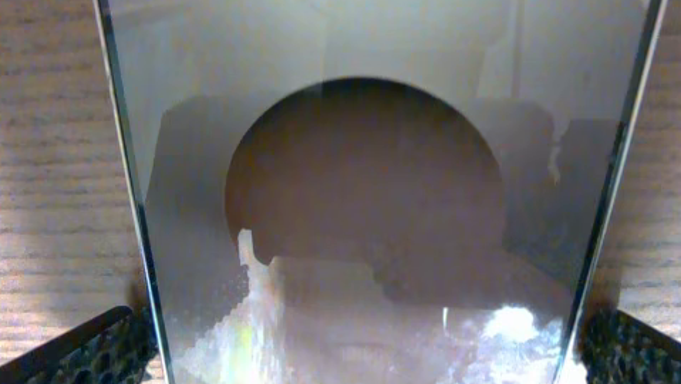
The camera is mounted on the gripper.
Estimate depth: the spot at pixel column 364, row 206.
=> 8 cm
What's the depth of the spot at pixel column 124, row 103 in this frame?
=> 7 cm
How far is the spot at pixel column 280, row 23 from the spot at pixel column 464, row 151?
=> 3 cm
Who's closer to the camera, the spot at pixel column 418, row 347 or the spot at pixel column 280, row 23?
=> the spot at pixel column 280, row 23
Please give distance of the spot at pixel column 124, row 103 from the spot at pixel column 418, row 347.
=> 7 cm
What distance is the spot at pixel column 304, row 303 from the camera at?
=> 9 cm
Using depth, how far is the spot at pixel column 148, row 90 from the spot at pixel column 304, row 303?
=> 4 cm
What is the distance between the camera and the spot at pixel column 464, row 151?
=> 7 cm
